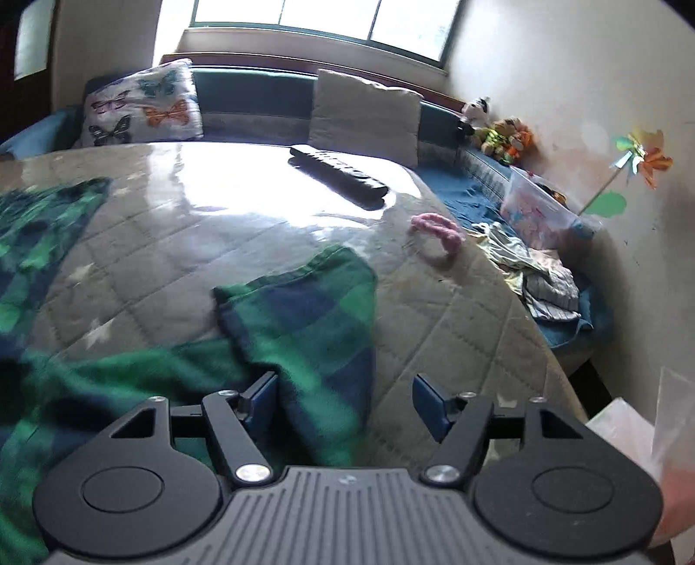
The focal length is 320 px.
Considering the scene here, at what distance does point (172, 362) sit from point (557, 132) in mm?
1793

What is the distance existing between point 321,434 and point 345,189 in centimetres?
31.9

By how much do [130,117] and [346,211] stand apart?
56.60 inches

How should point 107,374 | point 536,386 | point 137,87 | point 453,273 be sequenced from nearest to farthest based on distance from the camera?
point 107,374 < point 536,386 < point 453,273 < point 137,87

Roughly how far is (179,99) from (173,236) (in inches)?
57.33

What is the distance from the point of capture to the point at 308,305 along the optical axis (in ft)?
0.692

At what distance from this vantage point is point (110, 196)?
0.269 metres

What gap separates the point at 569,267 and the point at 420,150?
107.0 cm

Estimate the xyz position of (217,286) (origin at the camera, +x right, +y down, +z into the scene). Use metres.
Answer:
(-0.093, -0.010, 0.215)

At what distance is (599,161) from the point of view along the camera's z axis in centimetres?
99.3

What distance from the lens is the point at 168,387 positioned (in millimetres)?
149

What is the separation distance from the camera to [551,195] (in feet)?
3.744

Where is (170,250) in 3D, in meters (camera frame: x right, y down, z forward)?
(-0.144, -0.041, 0.231)

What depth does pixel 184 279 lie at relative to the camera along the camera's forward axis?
0.212 m

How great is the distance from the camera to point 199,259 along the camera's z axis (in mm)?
231

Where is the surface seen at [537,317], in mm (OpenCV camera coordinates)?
(562, 51, 841)

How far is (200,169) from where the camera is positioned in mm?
352

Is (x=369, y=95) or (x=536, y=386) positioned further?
(x=369, y=95)

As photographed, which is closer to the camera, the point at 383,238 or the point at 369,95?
the point at 383,238

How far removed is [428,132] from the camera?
5.498 feet

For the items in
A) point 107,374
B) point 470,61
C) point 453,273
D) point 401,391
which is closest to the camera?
point 107,374
